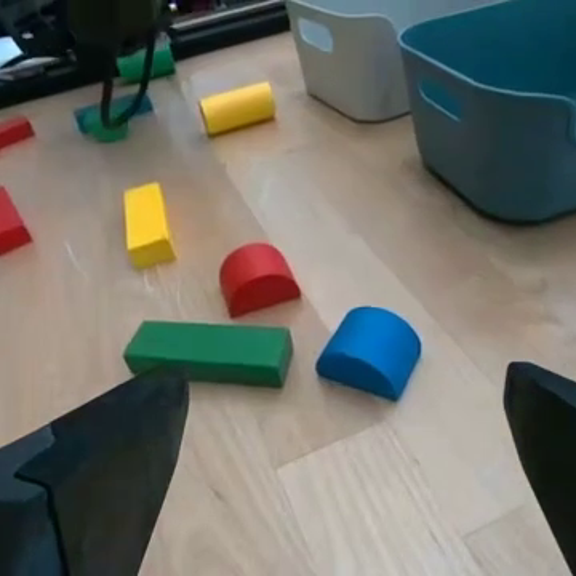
If the arm is centered on the green bar and needs to be centered on the blue half-round block @ x=370, y=351, does it move left or right in the camera view?
a) left
b) right
Answer: b
If image x increased to the left instead, would the x of the red block @ x=260, y=277 minus the x of the blue half-round block @ x=370, y=351 be positive or negative?
a) positive
b) negative
Answer: a
